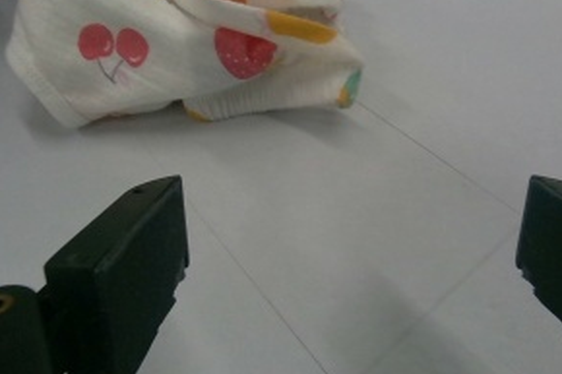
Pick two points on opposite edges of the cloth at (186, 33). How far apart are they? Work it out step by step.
Real size ≈ 14.3 cm
Edges: (12, 33), (342, 33)
Size in the image = 342 - 12 = 330 px
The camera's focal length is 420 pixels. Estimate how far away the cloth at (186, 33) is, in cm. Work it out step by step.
Distance = focal length * real size / size in the image = 420 * 14.3 / 330 = 18.2 cm
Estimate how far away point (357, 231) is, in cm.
16.3
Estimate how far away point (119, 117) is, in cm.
21.3
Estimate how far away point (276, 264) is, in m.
0.156
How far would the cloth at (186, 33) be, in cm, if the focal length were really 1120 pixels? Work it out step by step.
Distance = focal length * real size / size in the image = 1120 * 14.3 / 330 = 48.5 cm
